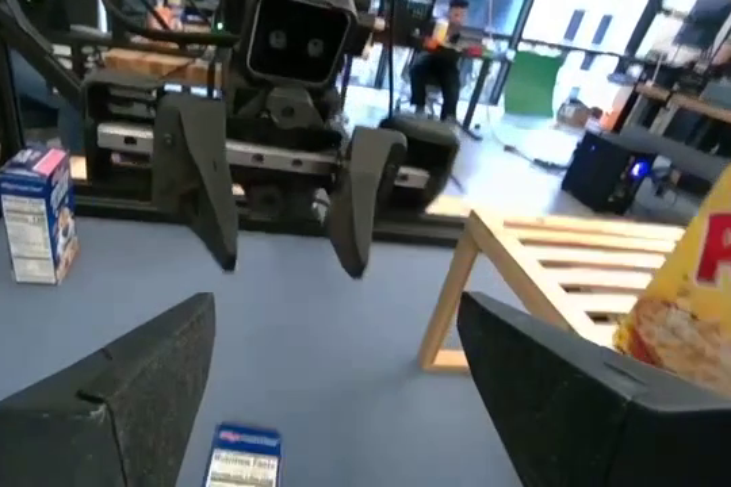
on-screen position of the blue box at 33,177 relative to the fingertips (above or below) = above
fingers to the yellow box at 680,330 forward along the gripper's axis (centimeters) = 6.7
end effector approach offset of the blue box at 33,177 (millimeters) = 276
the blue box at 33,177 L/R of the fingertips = left
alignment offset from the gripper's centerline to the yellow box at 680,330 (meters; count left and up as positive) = -0.152, -0.048
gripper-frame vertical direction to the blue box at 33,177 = down
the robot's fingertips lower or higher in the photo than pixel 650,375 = higher
